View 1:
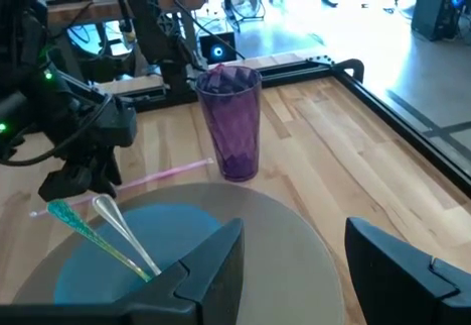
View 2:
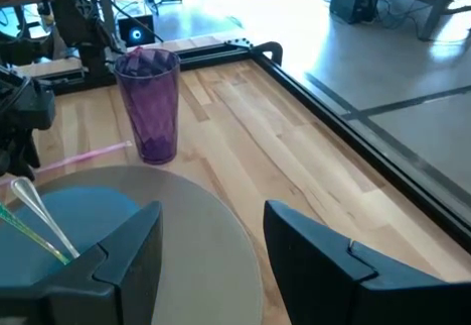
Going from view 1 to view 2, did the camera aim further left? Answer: no
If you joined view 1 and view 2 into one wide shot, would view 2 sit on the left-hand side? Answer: no
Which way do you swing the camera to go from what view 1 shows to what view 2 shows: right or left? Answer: right
